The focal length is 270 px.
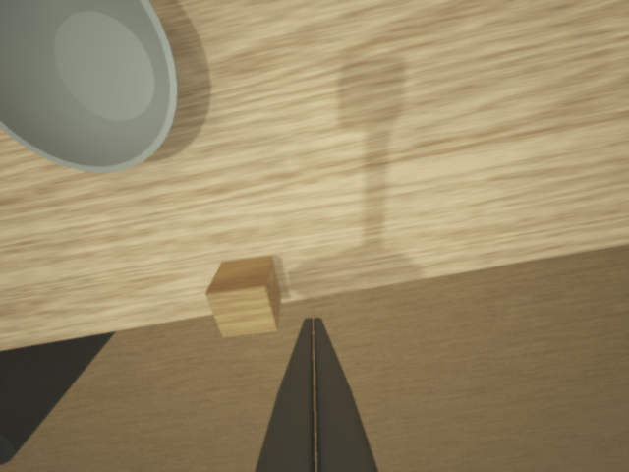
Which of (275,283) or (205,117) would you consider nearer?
(205,117)

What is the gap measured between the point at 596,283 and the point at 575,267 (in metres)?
0.17

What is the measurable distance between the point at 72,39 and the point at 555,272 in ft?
5.66

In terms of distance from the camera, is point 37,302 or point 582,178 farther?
point 37,302

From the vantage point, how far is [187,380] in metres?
1.53

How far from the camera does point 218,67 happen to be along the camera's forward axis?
0.479 feet

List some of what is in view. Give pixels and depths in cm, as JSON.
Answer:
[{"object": "block", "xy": [246, 296], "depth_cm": 16.8}, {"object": "bowl", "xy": [86, 81], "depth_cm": 14.3}]

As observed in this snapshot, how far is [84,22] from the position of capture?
5.21 inches

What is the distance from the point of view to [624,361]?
1.58 meters

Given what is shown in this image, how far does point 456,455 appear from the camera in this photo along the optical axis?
78.64 inches

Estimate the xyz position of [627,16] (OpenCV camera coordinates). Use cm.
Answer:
(16.4, -11.5, 14.2)

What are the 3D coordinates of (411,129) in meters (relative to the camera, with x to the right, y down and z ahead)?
(0.058, -0.064, 0.163)

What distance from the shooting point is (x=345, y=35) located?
0.14 m

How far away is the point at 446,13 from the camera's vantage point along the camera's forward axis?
139 millimetres

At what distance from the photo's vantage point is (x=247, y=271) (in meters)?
0.18

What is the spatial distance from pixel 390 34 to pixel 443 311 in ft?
4.75

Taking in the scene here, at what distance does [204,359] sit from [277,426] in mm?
1596

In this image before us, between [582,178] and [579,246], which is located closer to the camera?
[582,178]
